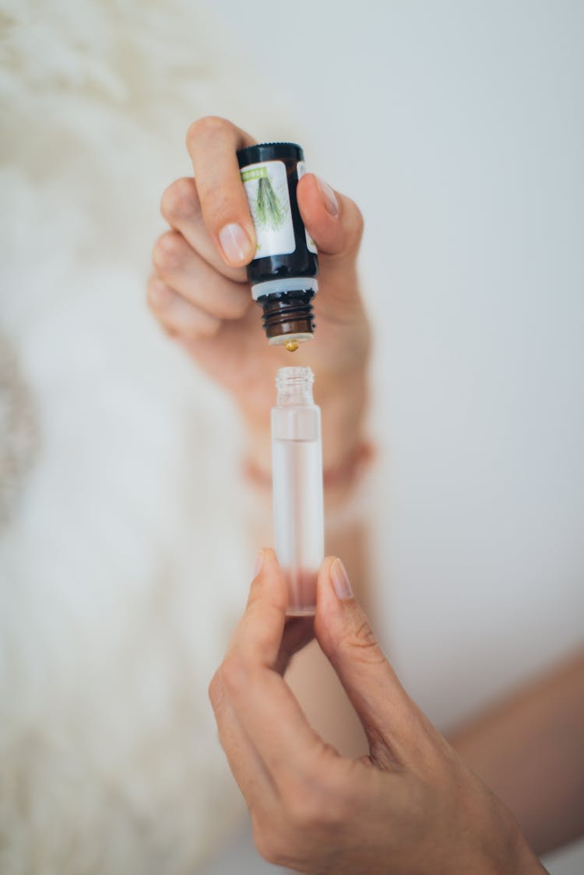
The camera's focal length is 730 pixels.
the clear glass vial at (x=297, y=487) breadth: 1.5 centimetres.
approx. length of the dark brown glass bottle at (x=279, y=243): 5.9 centimetres.
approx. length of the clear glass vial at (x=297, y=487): 7.9 centimetres.
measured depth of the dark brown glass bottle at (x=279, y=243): 20.5 centimetres.
